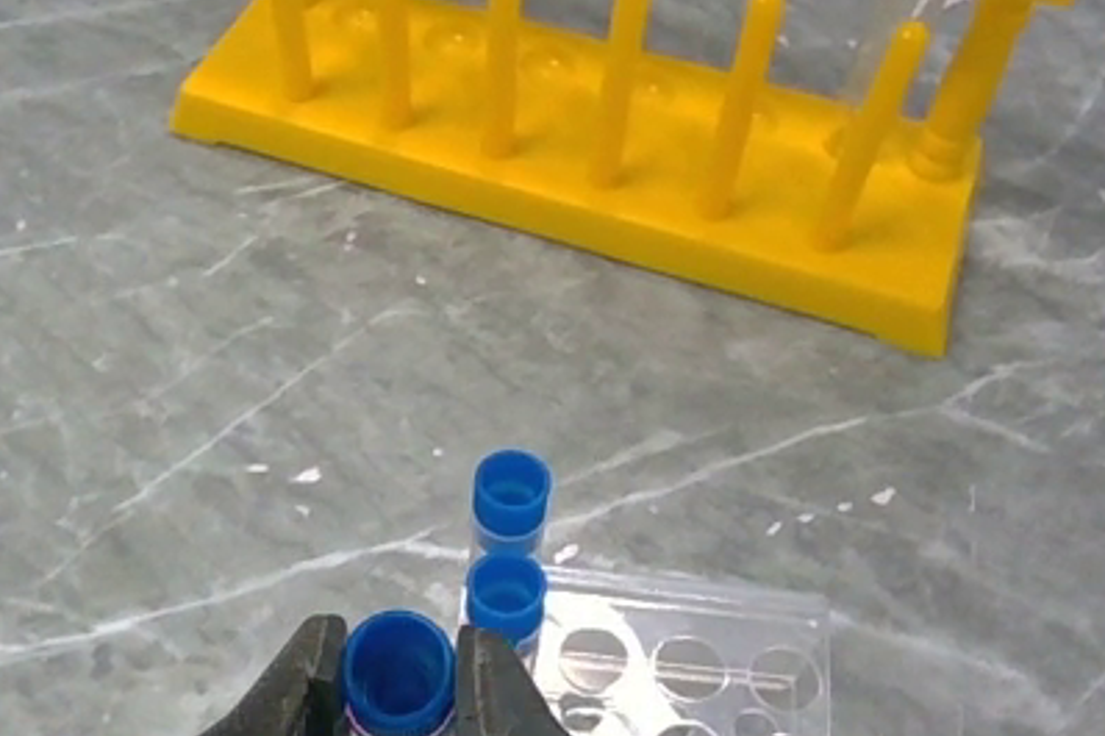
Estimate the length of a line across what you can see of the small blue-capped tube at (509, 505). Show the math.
Physical span: about 1.7 cm
Opposite edges: (504, 551), (515, 452)
Span in pixels = sqrt((515 - 504)^2 + (551 - 452)^2) = 100 px
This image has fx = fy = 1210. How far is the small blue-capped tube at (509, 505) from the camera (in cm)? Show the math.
Distance from the camera = focal length * physical span / span in pixels = 1210 * 1.7 / 100 = 20.6 cm
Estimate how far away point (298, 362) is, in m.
0.324
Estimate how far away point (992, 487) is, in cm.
30.4
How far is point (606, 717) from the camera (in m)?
0.269
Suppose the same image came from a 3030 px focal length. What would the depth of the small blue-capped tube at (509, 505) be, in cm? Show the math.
Distance from the camera = focal length * physical span / span in pixels = 3030 * 1.7 / 100 = 51.5 cm
